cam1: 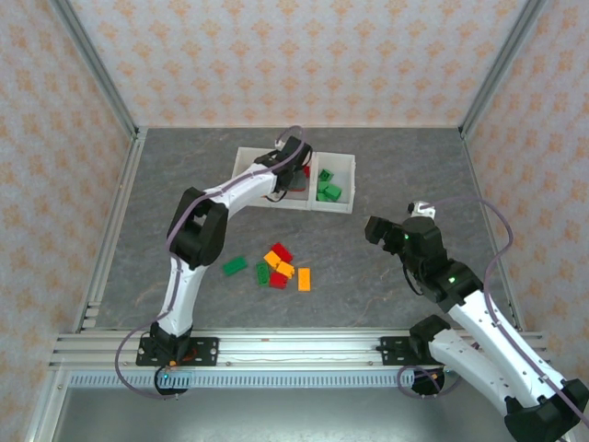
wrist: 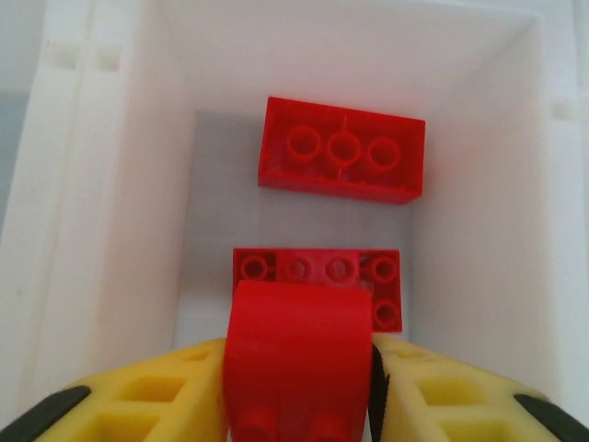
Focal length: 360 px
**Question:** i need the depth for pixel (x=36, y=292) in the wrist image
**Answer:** approximately 0.071 meters

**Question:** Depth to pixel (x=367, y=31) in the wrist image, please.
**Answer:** approximately 0.103 meters

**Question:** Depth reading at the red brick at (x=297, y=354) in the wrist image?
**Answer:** approximately 0.075 meters

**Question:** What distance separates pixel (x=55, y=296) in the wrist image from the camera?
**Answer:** approximately 0.071 meters

